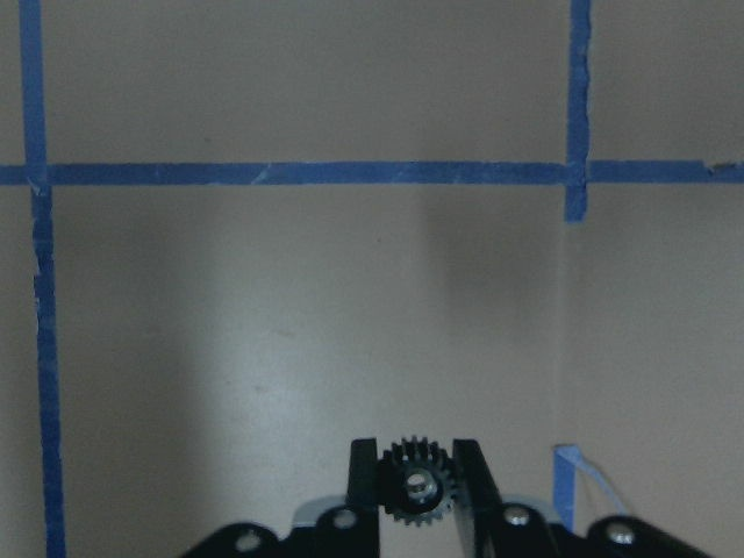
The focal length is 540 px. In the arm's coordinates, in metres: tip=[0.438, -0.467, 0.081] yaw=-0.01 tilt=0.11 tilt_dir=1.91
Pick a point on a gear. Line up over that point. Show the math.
Gear: pixel (416, 479)
Where the gripper would land: (414, 473)
Offset right in the picture ≈ 0.001 m
Offset up in the picture ≈ 0.000 m
Picture right, in the arm's axes = (cos(yaw), sin(yaw)) = (cos(-0.01), sin(-0.01)) = (1.000, -0.010)
Picture up, in the arm's axes = (-sin(yaw), cos(yaw)) = (0.010, 1.000)
Move = offset right * picture right + offset up * picture up = 0.001 * (1.000, -0.010) + 0.000 * (0.010, 1.000) = (0.001, 0.000) m
Goal = tip + move = (0.438, -0.467) + (0.001, 0.000) = (0.439, -0.467) m
Length of the move = sqrt(0.001^2 + 0.000^2) = 0.001 m
Lined up before the move (within 0.02 m)? 0.001 < 0.02, so yes
